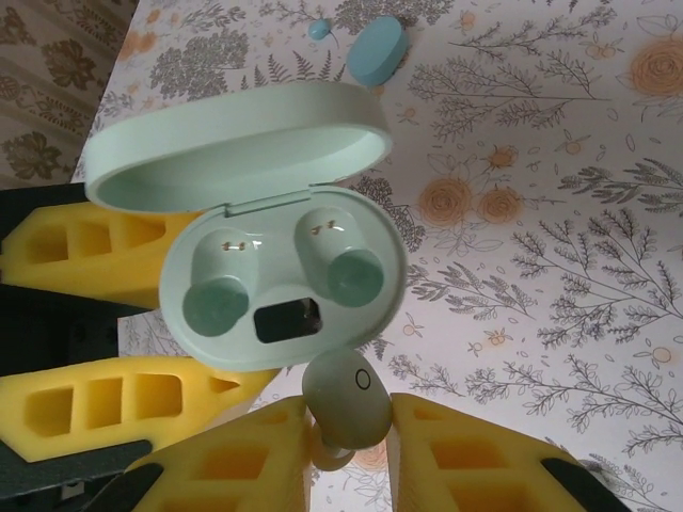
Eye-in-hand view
Operator: How far away from the viewer does the spot at pixel (591, 465) sit (mm)? Roughly is fine.
Robot: 255
Operator: How far is the spot at pixel (556, 130) from where the picture was taken (mm)? Roughly is fine.
Robot: 305
Operator: I need to know if the floral-patterned counter at (555, 213) is closer than 400 mm to the camera. Return a boolean.
Robot: true
Operator: distance the spot at pixel (8, 131) and the floral-patterned counter at (555, 213)
I need it in mm. Roughly is fine.
Robot: 663
Operator: Does the camera see the spot at pixel (613, 159) at a greater distance than the spot at pixel (475, 137)? Return a boolean.
Robot: false
Operator: Of the spot at pixel (243, 451) and the spot at pixel (437, 307), which is a longer way from the camera?
Robot: spot at pixel (437, 307)
